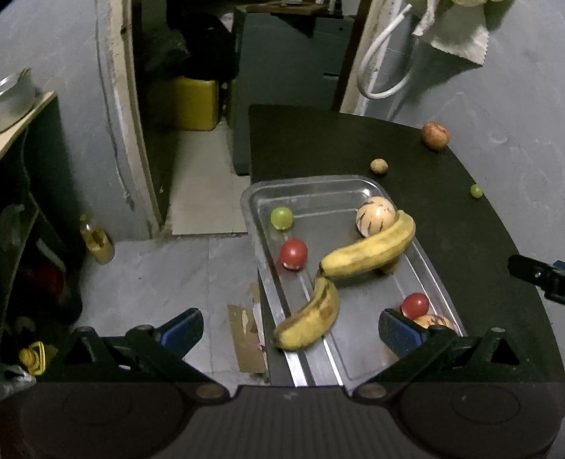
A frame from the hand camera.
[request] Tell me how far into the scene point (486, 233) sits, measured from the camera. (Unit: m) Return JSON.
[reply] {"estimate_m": 0.396}
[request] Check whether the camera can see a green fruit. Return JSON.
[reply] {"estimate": true}
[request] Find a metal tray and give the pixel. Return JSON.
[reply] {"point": [370, 181]}
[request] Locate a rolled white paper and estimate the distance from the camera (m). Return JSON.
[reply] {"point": null, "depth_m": null}
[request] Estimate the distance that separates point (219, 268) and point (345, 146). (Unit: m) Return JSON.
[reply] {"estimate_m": 0.827}
